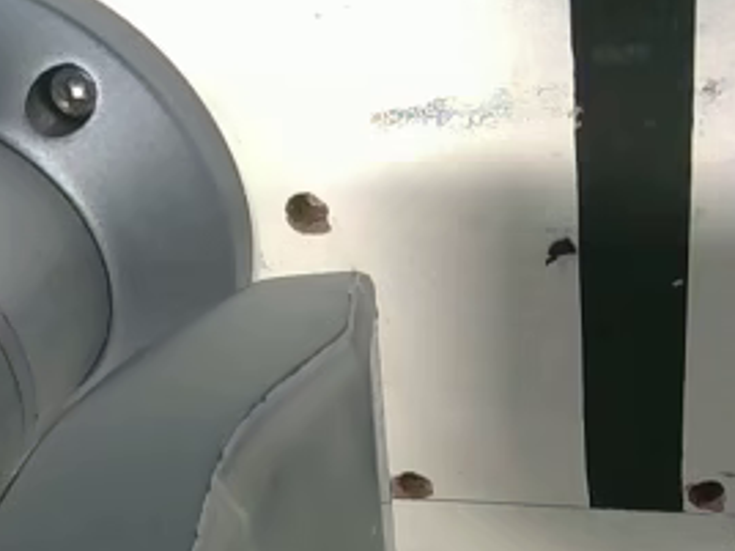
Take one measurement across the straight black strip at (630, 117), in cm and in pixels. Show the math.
Actual size: about 2.0 cm
Opposite edges: (574, 117), (692, 117)
Size in pixels = 692 - 574 = 118 px
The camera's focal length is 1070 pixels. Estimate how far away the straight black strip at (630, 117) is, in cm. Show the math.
Distance from the camera = focal length * actual size / size in pixels = 1070 * 2.0 / 118 = 18.1 cm
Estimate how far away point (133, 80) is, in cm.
19.2
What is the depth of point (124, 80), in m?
0.192
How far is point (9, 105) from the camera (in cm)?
19.0
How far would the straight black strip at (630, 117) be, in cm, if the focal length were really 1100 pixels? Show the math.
Distance from the camera = focal length * actual size / size in pixels = 1100 * 2.0 / 118 = 18.6 cm
